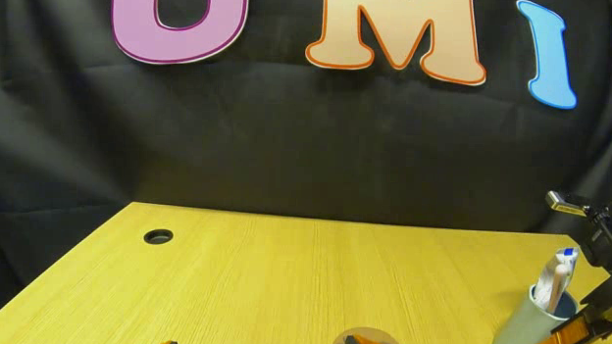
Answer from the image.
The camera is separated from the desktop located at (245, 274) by 42 cm.
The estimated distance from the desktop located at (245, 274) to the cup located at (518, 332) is 38 cm.
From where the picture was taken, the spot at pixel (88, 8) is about 41 cm away.
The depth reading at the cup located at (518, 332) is 26 cm.
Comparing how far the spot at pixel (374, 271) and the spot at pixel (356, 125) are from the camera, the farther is the spot at pixel (356, 125).
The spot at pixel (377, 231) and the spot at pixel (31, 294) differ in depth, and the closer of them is the spot at pixel (31, 294).
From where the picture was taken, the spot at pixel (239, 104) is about 52 cm away.
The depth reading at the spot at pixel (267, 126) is 54 cm.
